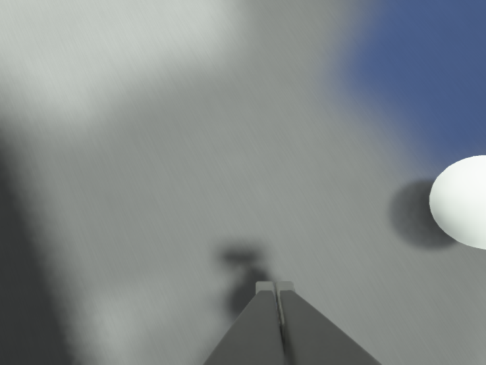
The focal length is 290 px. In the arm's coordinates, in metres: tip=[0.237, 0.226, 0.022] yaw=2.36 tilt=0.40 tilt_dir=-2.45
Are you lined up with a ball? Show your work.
Ball: pixel (461, 201)
Spot straight below the gripper: (265, 283)
Offset right in the image ≈ 0.108 m
Offset up in the image ≈ 0.046 m
Image right, in the arm's axes = (cos(yaw), sin(yaw)) = (cos(2.36), sin(2.36)) = (-0.710, 0.704)
Image up, in the arm's axes = (-sin(yaw), cos(yaw)) = (-0.704, -0.710)
Move = offset right × image right + offset up × image up = 0.108 × (-0.710, 0.704) + 0.046 × (-0.704, -0.710) = (-0.109, 0.043) m
Goal = tip + move = (0.237, 0.226) + (-0.109, 0.043) = (0.128, 0.269) m
Distance to move = √((-0.109)² + 0.043²) = 0.117 m
Lined up (within 0.02 m)? 0.117 ≥ 0.02, so no
